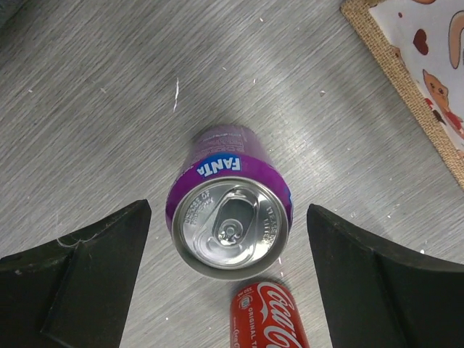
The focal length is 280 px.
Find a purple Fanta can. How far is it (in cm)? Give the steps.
Position in the image: (229, 212)
Edge pixels: (172, 239), (278, 173)
Size in pixels = √((278 - 172)² + (239 - 173)²) = 125 px
Actual size ≈ 5.8 cm
Depth = focal length · actual size / size in pixels = 280 · 5.8 / 125 = 13.0 cm
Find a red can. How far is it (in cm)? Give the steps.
Position in the image: (264, 317)
Edge pixels: (230, 314), (299, 314)
Size in pixels = 299 - 230 = 69 px
Actual size ≈ 6.0 cm
Depth = focal length · actual size / size in pixels = 280 · 6.0 / 69 = 24.3 cm
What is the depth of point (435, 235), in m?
0.265
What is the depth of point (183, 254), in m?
0.136
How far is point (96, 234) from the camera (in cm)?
9.6
